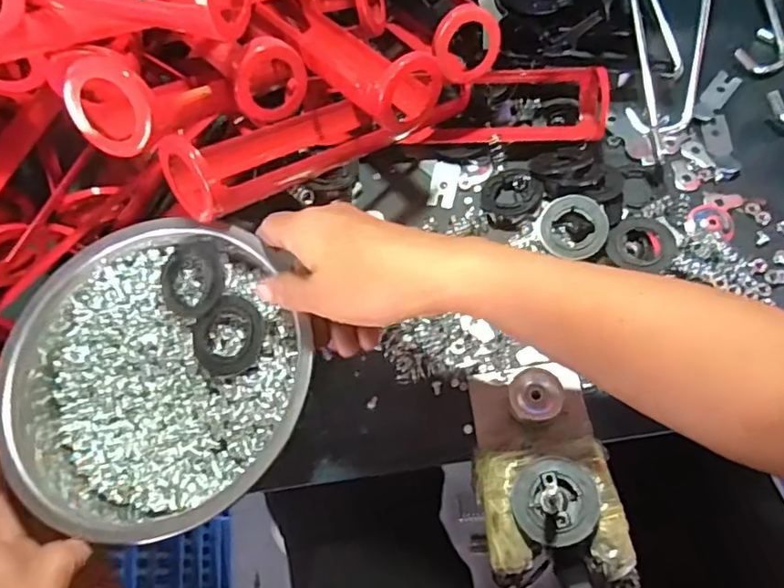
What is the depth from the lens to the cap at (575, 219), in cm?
42.2
